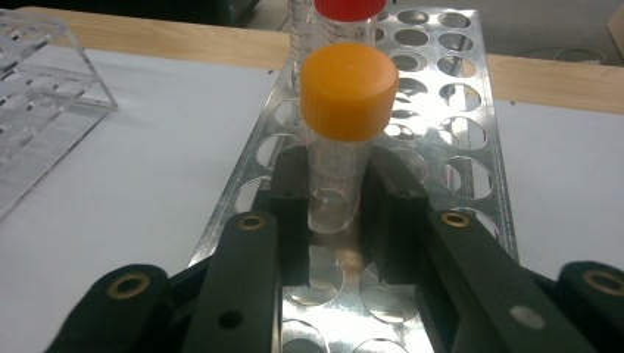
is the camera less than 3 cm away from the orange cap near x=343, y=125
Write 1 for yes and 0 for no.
0
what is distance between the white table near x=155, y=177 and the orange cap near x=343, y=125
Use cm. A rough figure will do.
19
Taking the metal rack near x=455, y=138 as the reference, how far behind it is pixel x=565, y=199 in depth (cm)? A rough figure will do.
7
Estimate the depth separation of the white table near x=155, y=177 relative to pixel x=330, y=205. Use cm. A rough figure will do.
13
